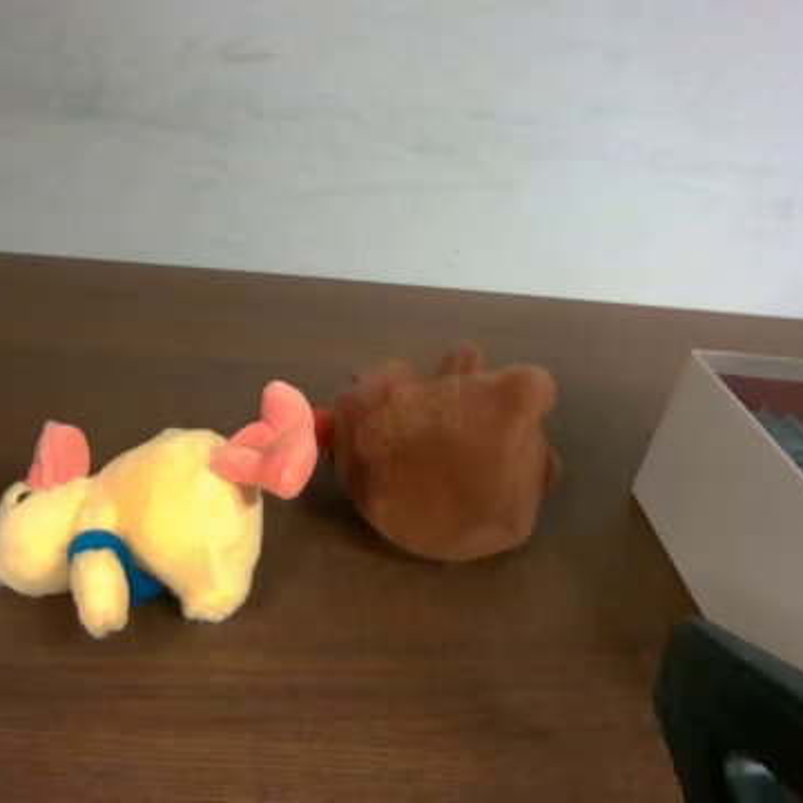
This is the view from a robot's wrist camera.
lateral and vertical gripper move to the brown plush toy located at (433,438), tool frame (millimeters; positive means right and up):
+51, -86
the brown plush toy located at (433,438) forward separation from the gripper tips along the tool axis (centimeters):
21.7
